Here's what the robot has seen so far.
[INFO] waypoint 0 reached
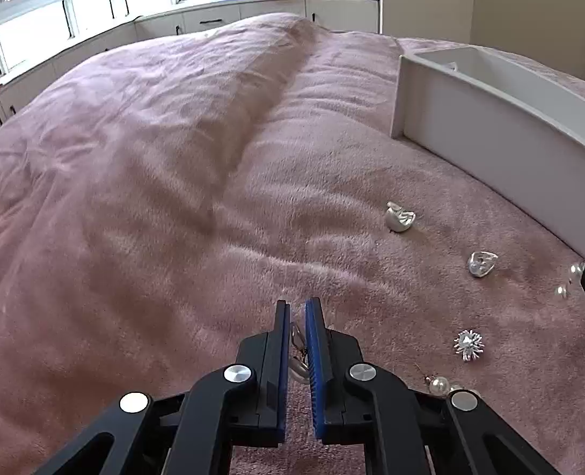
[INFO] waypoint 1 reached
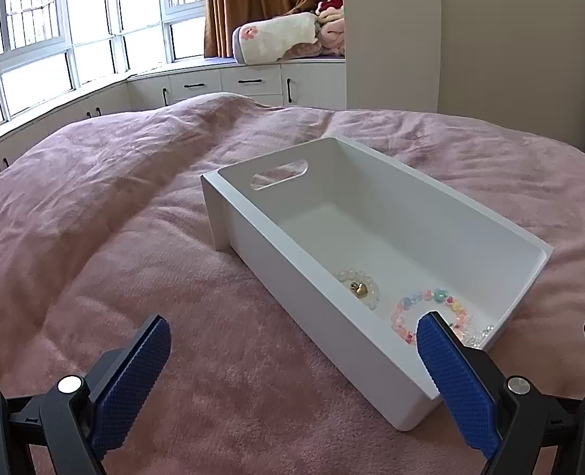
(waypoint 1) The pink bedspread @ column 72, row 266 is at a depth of 13.4 inches.
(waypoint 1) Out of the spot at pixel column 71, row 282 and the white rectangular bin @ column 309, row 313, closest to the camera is the white rectangular bin @ column 309, row 313.
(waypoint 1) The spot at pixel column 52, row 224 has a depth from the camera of 14.6 inches.
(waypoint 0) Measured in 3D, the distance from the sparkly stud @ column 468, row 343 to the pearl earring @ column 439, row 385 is 1.5 inches.
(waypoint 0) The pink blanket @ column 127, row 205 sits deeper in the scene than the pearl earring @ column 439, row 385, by 2.9 inches.
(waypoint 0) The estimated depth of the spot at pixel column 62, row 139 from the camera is 17.0 inches.
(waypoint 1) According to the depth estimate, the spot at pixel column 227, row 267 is 14.1 inches from the camera.
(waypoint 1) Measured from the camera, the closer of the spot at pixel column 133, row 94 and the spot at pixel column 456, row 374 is the spot at pixel column 456, row 374.
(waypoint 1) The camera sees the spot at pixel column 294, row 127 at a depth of 26.9 inches.
